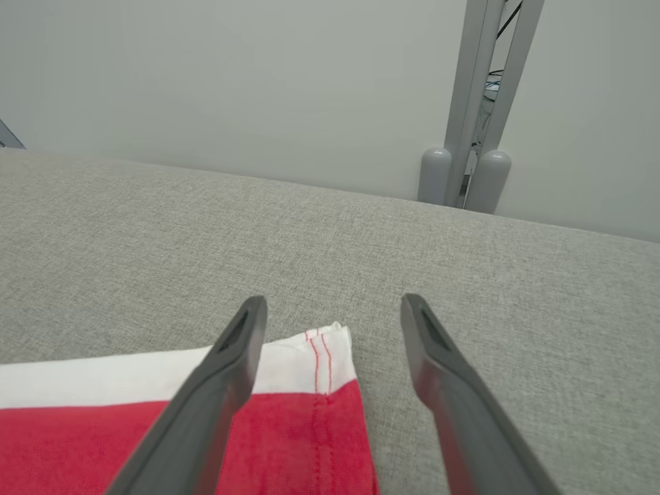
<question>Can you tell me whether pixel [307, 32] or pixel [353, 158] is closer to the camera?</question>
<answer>Pixel [307, 32].</answer>
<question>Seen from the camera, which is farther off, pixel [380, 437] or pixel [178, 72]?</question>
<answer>Pixel [178, 72].</answer>
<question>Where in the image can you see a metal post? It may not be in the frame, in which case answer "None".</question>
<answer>[474, 103]</answer>
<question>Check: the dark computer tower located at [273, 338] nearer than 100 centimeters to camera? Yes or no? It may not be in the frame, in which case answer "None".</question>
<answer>None</answer>
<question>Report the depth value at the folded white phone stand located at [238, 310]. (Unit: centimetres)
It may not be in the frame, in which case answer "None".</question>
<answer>None</answer>
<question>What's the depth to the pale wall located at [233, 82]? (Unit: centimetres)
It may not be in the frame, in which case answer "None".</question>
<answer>46.3 centimeters.</answer>
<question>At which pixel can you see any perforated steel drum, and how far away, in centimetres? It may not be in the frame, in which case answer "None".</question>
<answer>None</answer>
